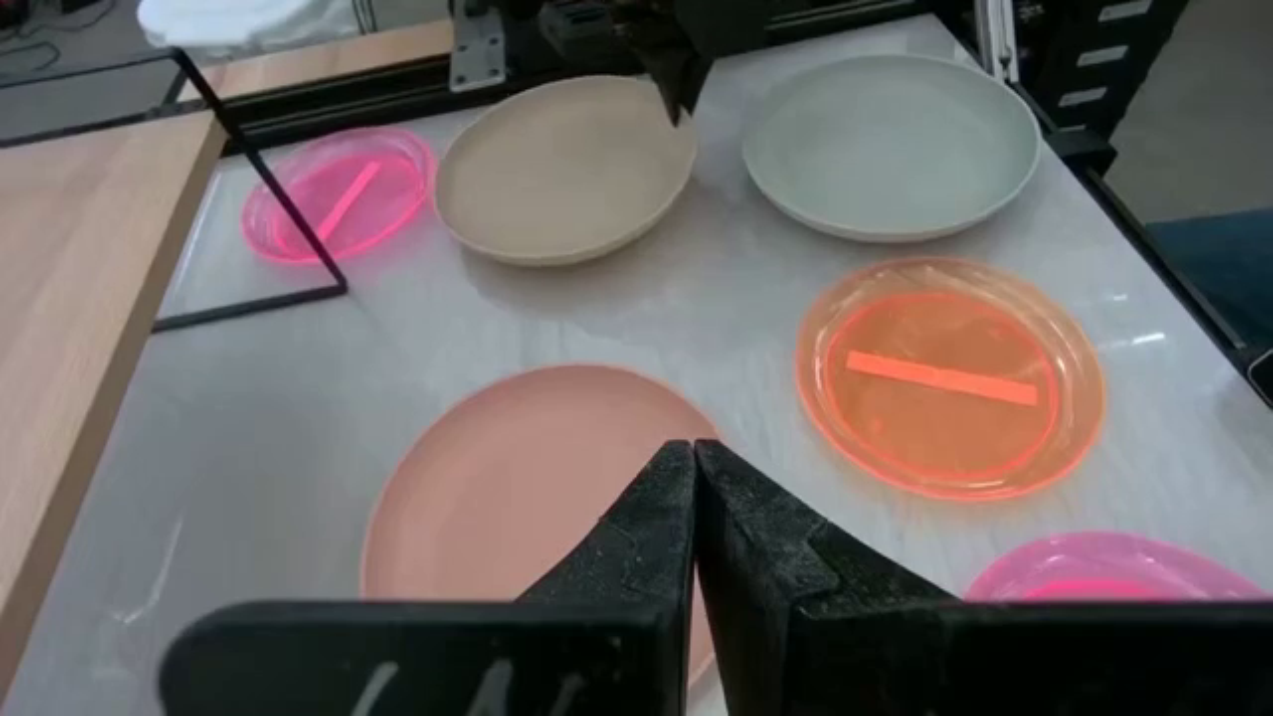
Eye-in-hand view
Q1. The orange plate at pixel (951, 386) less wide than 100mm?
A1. no

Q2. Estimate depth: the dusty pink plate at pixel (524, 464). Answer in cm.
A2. about 37.3cm

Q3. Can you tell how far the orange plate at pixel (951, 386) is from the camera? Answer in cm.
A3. about 36.2cm

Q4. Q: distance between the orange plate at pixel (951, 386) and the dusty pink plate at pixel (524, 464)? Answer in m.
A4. about 0.247m

